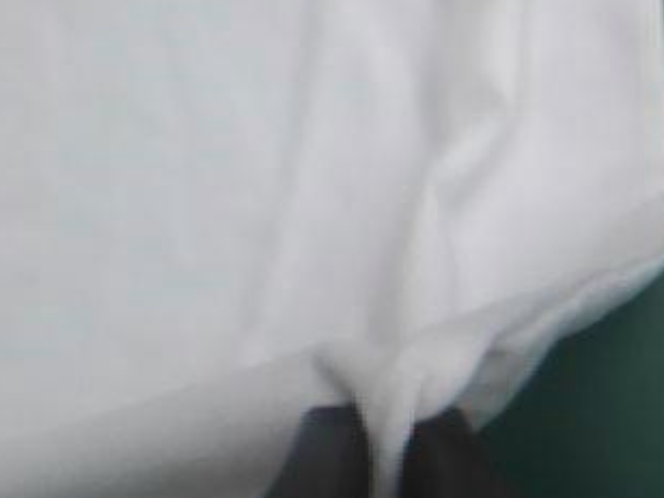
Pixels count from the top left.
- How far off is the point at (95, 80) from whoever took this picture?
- The point at (95, 80) is at a depth of 11.1 in.
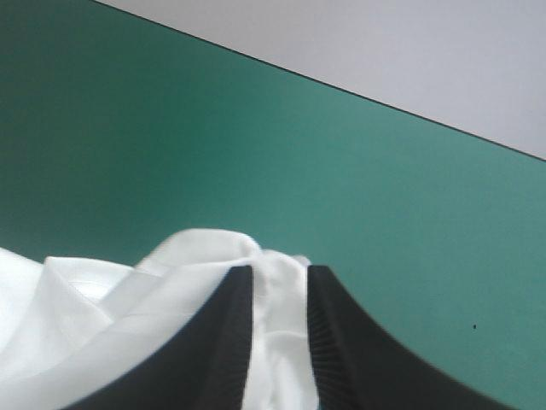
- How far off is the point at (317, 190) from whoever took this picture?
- The point at (317, 190) is at a depth of 12.2 in.
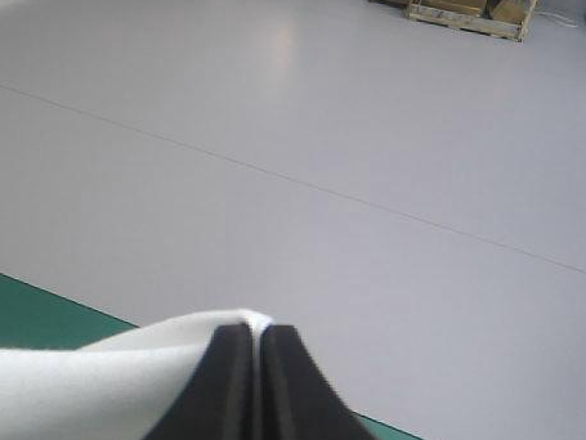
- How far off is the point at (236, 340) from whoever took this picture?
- The point at (236, 340) is at a depth of 4.3 in.
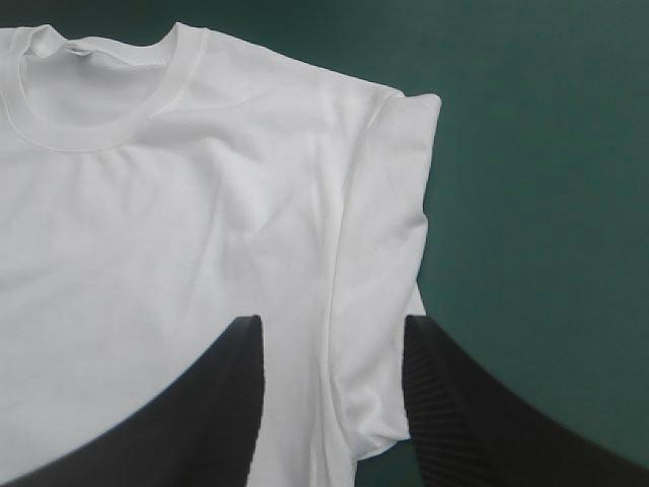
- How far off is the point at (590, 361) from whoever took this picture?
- The point at (590, 361) is at a depth of 10.9 in.
